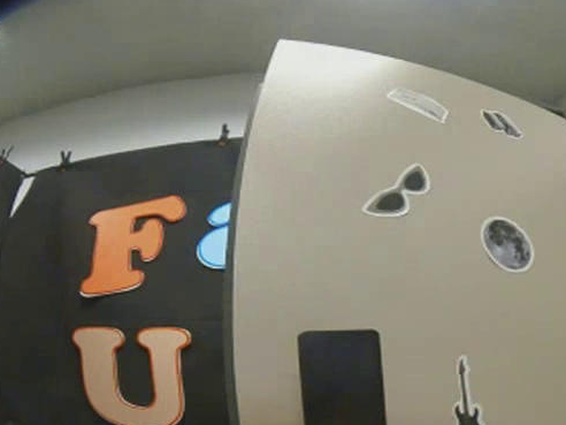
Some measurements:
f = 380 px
The z-distance from the camera to pixel [78, 237] is 87 cm.
The Euclidean distance from pixel [121, 268] to pixel [84, 96] measures 180 cm.
The distance between the lens and pixel [89, 128] is 182 cm.
The distance separating pixel [89, 128] and pixel [105, 265] is roughly 139 cm.
Between pixel [84, 96] and pixel [74, 409], the one closer to the camera is pixel [74, 409].
The depth of pixel [105, 265] is 83 cm.
Comparing pixel [121, 268] with pixel [212, 143], the object at greater depth is pixel [212, 143].
The distance from pixel [74, 409] to pixel [212, 143] is 86 cm.
